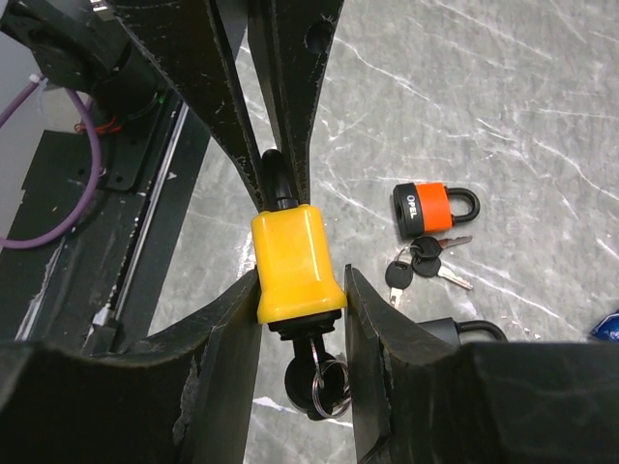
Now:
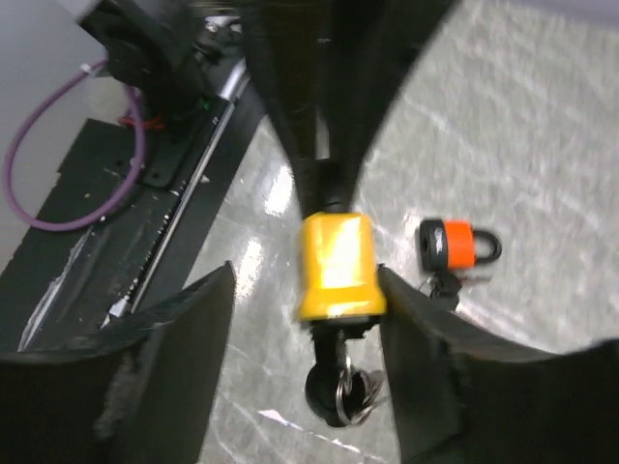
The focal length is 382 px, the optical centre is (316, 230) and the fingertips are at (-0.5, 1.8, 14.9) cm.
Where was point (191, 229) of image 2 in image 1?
[164, 228]
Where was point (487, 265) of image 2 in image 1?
[467, 224]
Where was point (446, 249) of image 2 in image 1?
[421, 215]
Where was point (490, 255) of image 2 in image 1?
[469, 213]
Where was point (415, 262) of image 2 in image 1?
[392, 231]
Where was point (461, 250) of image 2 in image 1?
[437, 213]
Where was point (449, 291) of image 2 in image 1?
[429, 256]
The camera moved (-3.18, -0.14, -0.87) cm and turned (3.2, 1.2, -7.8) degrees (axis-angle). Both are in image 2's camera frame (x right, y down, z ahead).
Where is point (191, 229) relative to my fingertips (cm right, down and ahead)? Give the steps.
Match in image 1: (164, 228)
Lens distortion: small
Without the rotation = (164, 228) rotated by (-3.2, -1.2, 7.8) degrees = (155, 228)
Shift in x = 155 - 191 = -36 px
Pixels from centre = 155 - 316 = -161 px
Depth = (focal length * move right - pixels from centre * move ahead) / shift = (382 * (-3.18) - (-161) * (-0.87)) / (-36) = (-1214.76 - 140.07) / (-36) = -1354.83 / (-36) = 37.6 cm
Right of the camera: about -12.4 cm
Down from the camera: about 0.0 cm
Offset = (right, down, depth) - fingertips = (-12.4, 0.0, 37.6) - (-0.5, 1.8, 14.9) = (-11.9, -1.8, 22.7) cm
If I closed now, would that point be between the fingertips? no
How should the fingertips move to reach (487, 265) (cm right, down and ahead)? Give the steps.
Match in image 1: (467, 224)
Lens distortion: small
Without the rotation = (467, 224) rotated by (-3.2, -1.2, 7.8) degrees = (456, 265)
Shift in x = 456 - 487 = -31 px
Pixels from centre = 456 - 316 = 140 px
Depth = (focal length * move right - pixels from centre * move ahead) / shift = (382 * (-3.18) - 140 * (-0.87)) / (-31) = (-1214.76 - (-121.8)) / (-31) = -1092.96 / (-31) = 35.3 cm
Right of the camera: about 15.9 cm
Down from the camera: about 3.3 cm
Offset = (right, down, depth) - fingertips = (15.9, 3.3, 35.3) - (-0.5, 1.8, 14.9) = (16.4, 1.5, 20.4) cm
If I closed now, would that point be between the fingertips? no
